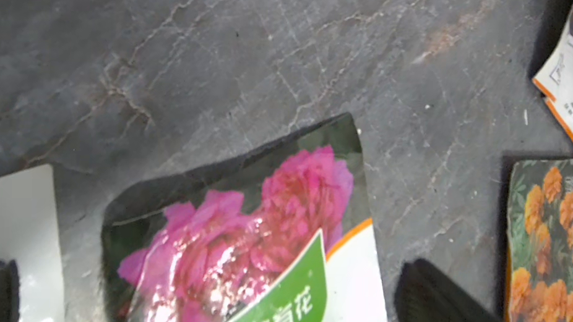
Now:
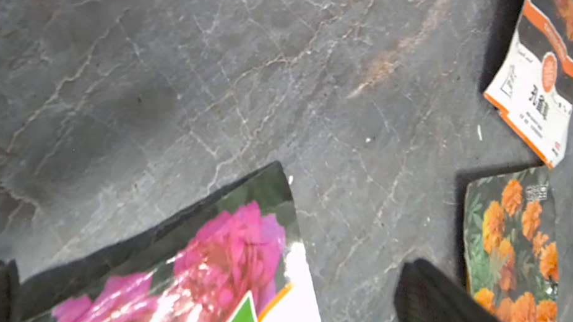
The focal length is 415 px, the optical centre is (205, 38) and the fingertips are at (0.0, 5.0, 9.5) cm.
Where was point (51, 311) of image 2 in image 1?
[162, 211]
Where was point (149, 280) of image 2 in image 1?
[241, 200]
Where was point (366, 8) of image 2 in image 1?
out of view
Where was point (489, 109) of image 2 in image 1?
[536, 96]
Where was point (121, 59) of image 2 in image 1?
out of view
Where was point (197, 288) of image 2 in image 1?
[279, 215]
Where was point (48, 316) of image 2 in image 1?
[160, 215]
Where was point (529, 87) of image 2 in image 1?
out of view
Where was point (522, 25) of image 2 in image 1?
out of view
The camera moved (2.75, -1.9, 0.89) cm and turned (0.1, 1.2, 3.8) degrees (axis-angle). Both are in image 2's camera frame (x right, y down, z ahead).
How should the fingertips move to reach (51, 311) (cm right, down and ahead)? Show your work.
Same point in image 1: (162, 211)
Lens distortion: small
With the camera's turn undone = (162, 211) rotated by (-0.1, -1.2, -3.8) degrees = (165, 215)
Disparity in x = 165 - 51 = 114 px
Pixels from centre = 165 - 205 = -40 px
Depth = (focal length * move right - pixels from centre * move ahead) / disparity = (415 * 2.75 - (-40) * 0.89) / 114 = (1141.25 - (-35.6)) / 114 = 1176.85 / 114 = 10.3 cm
Right of the camera: about -3.8 cm
Down from the camera: about 6.3 cm
From the fingertips = (right, down, depth) - fingertips = (-3.8, 6.3, 10.3) - (0.0, 5.0, 9.5) = (-3.8, 1.3, 0.8) cm
Between the fingers? maybe
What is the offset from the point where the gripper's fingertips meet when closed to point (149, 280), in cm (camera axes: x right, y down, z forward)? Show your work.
Same point in image 1: (241, 200)
Lens distortion: small
With the camera's turn undone = (241, 200) rotated by (-0.1, -1.2, -3.8) degrees = (243, 198)
Disparity in x = 243 - 149 = 94 px
Pixels from centre = 243 - 205 = 38 px
Depth = (focal length * move right - pixels from centre * move ahead) / disparity = (415 * 2.75 - 38 * 0.89) / 94 = (1141.25 - 33.82) / 94 = 1107.43 / 94 = 11.8 cm
Right of the camera: about -1.6 cm
Down from the camera: about 6.4 cm
From the fingertips = (right, down, depth) - fingertips = (-1.6, 6.4, 11.8) - (0.0, 5.0, 9.5) = (-1.6, 1.4, 2.3) cm
Between the fingers? no
